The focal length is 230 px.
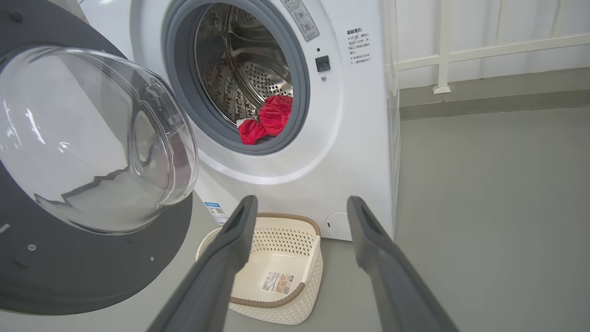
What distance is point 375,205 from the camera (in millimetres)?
470

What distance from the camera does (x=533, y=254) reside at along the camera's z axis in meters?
0.44

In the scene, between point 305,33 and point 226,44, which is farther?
point 226,44

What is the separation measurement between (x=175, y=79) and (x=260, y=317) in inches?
20.14

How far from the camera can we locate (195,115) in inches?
20.55

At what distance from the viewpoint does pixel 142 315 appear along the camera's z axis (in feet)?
1.90

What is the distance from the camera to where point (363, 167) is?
0.42m

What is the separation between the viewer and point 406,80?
1.08m

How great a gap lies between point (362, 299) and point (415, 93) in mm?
965

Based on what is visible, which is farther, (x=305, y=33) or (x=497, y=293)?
(x=497, y=293)

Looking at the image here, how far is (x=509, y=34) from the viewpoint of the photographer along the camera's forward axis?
0.84m

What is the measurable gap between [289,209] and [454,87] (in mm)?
1017

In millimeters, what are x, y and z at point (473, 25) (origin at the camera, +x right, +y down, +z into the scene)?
(711, -564, 871)

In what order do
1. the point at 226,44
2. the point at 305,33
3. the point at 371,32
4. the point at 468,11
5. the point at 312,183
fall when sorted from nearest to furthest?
the point at 371,32 < the point at 305,33 < the point at 312,183 < the point at 226,44 < the point at 468,11

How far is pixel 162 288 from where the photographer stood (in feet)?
2.06

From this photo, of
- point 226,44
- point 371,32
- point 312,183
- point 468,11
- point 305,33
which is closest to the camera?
point 371,32

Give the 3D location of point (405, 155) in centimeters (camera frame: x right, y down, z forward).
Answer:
(40.6, -3.8, 82.9)

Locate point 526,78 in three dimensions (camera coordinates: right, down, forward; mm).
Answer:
(1006, -383, 938)

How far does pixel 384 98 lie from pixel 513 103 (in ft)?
3.05

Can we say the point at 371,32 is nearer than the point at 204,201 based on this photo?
Yes

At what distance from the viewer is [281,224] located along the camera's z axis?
0.57m

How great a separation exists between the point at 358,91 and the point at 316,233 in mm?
292

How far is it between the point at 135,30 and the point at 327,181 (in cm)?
48.8
